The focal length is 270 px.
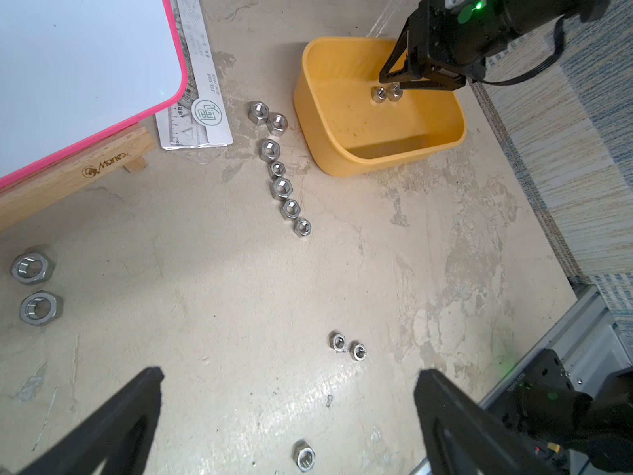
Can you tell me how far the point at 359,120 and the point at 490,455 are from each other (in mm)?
390

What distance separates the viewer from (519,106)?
1.801 ft

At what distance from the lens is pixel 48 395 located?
0.638 ft

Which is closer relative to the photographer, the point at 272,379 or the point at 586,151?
the point at 272,379

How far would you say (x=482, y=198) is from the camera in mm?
478

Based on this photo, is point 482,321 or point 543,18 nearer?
point 543,18

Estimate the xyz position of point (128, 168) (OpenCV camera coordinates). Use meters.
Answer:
(-0.185, -0.064, 0.246)

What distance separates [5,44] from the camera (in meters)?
0.14

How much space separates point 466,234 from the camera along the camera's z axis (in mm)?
440

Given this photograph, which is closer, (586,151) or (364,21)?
(364,21)

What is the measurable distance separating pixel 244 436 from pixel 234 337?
8.3cm

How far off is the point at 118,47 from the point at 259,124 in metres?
0.16

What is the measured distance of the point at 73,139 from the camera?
7.44 inches

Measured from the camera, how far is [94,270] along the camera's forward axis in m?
0.22

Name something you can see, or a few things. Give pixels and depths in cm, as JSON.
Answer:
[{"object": "wooden stand", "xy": [50, 181], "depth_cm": 17.6}]

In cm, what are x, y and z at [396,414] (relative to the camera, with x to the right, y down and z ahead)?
(9.0, 18.9, 31.7)

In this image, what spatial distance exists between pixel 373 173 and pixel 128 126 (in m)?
0.30

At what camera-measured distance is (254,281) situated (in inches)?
11.10
